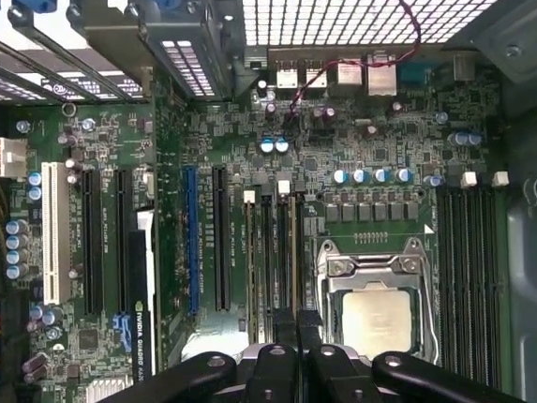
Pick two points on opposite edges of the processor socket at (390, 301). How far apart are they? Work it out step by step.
Physical span ≈ 7.2 cm
Opposite edges: (318, 303), (429, 300)
Span in pixels = √((429 − 318)² + (303 − 300)²) = 111 px
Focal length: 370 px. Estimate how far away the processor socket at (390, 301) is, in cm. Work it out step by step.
Distance from the camera = focal length × physical span ÷ span in pixels = 370 × 7.2 ÷ 111 = 24.0 cm
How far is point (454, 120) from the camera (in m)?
0.24
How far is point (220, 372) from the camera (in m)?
0.10
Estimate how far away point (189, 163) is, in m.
0.24
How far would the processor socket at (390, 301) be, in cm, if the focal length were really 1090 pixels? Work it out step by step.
Distance from the camera = focal length × physical span ÷ span in pixels = 1090 × 7.2 ÷ 111 = 70.7 cm
